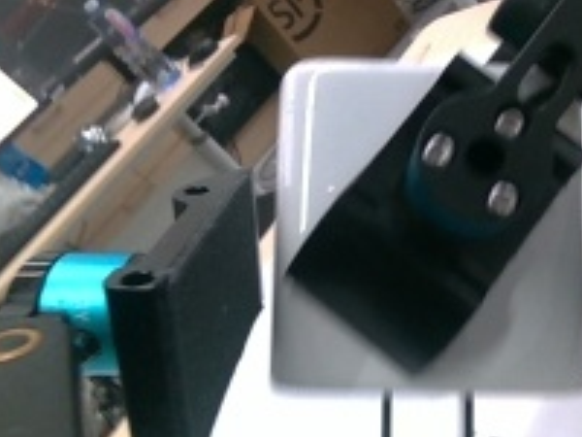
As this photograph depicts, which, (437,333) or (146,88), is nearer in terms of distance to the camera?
(437,333)

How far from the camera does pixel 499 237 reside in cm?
6.6

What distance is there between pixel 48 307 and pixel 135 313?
0.70 inches

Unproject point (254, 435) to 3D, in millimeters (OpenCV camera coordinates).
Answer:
(-19, 124, 370)

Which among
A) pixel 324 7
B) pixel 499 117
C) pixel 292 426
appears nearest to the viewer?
pixel 499 117

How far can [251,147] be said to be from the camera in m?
2.786

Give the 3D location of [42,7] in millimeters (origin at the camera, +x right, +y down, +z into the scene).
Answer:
(-618, -535, 1703)

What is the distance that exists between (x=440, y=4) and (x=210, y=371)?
9.257ft

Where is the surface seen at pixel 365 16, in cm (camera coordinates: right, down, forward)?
(32.4, -87.2, 269.3)

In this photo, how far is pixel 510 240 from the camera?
0.218 ft

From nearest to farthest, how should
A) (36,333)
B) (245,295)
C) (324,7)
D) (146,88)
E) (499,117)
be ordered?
(499,117) < (36,333) < (245,295) < (146,88) < (324,7)

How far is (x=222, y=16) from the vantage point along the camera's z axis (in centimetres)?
265.1

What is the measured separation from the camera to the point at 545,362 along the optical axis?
0.077 m

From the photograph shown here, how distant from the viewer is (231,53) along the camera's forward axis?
1560 millimetres

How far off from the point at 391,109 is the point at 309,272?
3.8 centimetres

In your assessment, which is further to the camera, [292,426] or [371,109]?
[292,426]

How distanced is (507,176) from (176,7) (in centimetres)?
267.7

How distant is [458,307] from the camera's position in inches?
2.74

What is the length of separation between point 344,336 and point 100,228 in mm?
2391

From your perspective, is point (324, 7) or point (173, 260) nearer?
point (173, 260)

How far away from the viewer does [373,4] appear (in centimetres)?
270.8

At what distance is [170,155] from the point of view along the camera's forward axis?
2.463 m
